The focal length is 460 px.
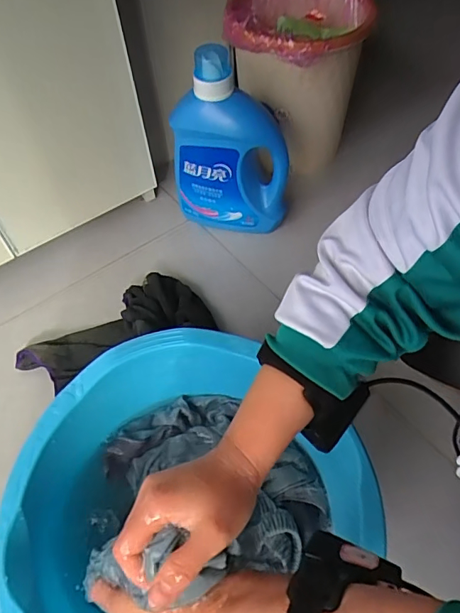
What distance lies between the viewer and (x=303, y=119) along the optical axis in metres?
0.810

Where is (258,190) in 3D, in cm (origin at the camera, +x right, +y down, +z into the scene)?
(4.8, -20.1, 79.9)

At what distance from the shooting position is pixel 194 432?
587mm

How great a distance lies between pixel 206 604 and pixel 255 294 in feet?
1.750

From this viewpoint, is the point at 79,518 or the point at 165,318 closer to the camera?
the point at 79,518

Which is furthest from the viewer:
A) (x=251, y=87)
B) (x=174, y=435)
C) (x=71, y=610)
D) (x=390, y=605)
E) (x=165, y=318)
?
(x=251, y=87)

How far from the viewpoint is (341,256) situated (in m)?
0.370

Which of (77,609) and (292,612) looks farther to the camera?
(77,609)

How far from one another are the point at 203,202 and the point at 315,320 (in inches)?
19.98

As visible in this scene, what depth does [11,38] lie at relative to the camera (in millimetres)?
425

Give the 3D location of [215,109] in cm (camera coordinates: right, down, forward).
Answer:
(-2.2, -30.2, 70.6)

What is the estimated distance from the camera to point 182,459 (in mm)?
568

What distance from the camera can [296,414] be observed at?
372 mm

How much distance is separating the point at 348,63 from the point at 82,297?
60.7 centimetres

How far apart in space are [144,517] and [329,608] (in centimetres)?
13.5

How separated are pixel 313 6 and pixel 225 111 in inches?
11.79

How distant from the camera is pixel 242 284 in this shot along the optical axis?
82.3 cm

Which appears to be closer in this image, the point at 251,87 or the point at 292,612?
the point at 292,612

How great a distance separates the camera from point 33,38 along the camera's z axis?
0.413 meters

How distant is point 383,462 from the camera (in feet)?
1.961

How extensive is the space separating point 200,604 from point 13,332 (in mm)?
555

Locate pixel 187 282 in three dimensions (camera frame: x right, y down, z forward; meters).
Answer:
(-0.073, -0.042, 0.802)

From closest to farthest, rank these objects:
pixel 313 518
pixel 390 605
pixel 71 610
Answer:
1. pixel 390 605
2. pixel 71 610
3. pixel 313 518
